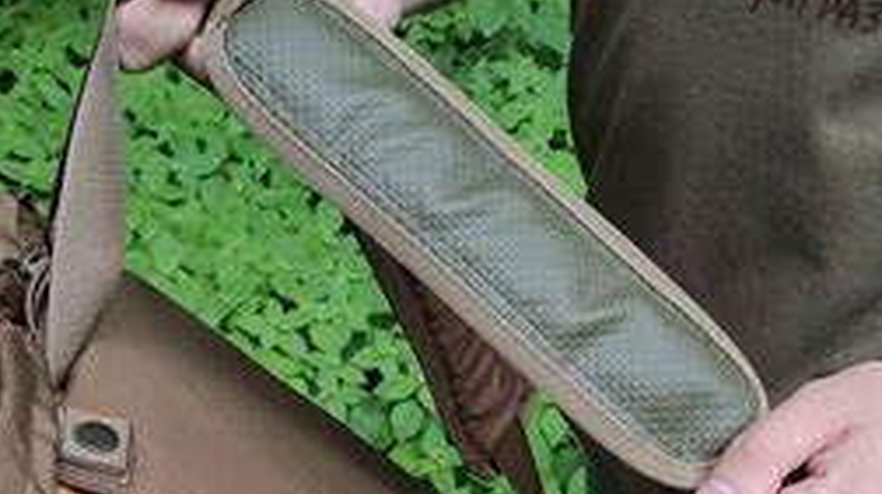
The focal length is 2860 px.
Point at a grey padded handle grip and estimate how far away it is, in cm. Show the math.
Location: (425, 222)
Endpoints: (96, 54), (761, 397)
Size in pixels = √((761 - 96)² + (397 - 54)²) = 748 px
Real size ≈ 25.9 cm
Distance from the camera = focal length × real size / size in pixels = 2860 × 25.9 / 748 = 99.0 cm
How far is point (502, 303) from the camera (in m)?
0.99
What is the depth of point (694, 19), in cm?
116.5
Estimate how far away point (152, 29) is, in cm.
108.0
